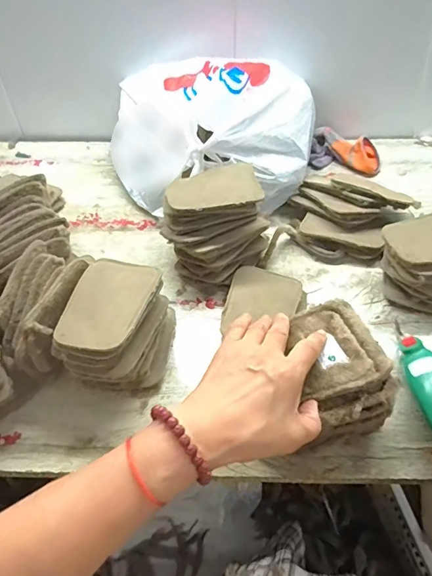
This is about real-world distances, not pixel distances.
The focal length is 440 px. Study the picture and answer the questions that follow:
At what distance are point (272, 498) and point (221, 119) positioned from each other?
0.731 meters

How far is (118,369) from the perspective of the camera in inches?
16.90

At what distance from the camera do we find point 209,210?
525 mm

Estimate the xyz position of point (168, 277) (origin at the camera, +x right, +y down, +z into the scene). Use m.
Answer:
(-0.064, -0.014, 0.588)

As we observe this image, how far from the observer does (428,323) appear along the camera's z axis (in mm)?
545

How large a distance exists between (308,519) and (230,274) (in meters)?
0.588

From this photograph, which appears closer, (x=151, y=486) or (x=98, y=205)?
(x=151, y=486)

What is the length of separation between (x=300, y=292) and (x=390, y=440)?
19.5 centimetres

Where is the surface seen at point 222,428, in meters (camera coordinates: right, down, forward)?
(0.005, 0.097, 0.302)

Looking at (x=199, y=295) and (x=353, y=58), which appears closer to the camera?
(x=199, y=295)

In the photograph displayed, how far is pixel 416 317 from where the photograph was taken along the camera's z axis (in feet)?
1.809

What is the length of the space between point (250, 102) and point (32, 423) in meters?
0.504

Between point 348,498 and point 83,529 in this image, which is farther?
point 348,498

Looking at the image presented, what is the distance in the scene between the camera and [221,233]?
54.5cm

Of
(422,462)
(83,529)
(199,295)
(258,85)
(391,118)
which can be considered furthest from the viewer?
(391,118)

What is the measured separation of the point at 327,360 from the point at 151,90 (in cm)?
51.2

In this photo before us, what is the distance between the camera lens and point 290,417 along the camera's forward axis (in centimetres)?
32.4

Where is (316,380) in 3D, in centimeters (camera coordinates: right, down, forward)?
(8.7, 8.0, 37.6)

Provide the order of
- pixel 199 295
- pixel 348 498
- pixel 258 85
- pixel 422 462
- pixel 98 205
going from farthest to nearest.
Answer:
pixel 348 498
pixel 98 205
pixel 258 85
pixel 199 295
pixel 422 462

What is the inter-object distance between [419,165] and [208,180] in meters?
0.426

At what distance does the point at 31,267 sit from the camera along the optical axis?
18.37 inches

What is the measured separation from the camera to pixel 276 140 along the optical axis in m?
0.627

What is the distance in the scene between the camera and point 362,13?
707mm
